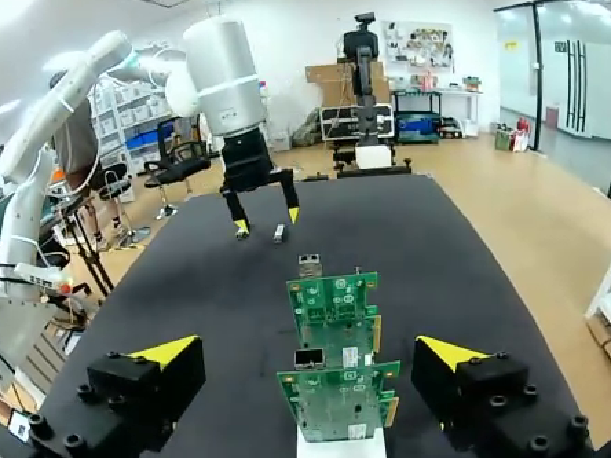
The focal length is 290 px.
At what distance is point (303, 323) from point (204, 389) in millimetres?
169

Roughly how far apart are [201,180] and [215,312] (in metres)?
3.227

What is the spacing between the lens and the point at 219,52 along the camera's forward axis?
1.146ft

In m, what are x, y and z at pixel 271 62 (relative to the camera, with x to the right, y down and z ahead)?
(-0.499, -2.365, 3.627)

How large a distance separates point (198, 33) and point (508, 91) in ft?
15.859

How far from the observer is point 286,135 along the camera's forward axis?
3931 millimetres

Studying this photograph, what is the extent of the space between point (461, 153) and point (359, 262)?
3358 mm

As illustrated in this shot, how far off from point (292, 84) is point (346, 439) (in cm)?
421.8

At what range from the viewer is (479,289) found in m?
0.346

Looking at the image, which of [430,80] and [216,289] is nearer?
[216,289]

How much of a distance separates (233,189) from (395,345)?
1.069 feet

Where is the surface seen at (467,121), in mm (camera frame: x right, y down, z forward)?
(2366, -1621, 3618)

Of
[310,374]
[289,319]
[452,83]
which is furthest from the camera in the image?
[452,83]

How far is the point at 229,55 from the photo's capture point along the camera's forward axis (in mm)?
356

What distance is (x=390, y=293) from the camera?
0.377m

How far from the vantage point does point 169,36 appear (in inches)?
136.11

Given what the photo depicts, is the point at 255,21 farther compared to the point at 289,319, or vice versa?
the point at 255,21

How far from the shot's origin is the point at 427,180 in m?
0.679

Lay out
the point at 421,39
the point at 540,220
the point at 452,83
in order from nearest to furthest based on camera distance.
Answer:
the point at 540,220, the point at 421,39, the point at 452,83

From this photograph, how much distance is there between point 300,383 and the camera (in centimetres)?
13.8

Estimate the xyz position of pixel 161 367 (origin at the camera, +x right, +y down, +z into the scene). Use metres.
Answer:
(-0.045, 0.042, 0.075)

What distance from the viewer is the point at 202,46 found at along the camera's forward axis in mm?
342

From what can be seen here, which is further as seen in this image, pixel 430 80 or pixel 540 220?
pixel 430 80
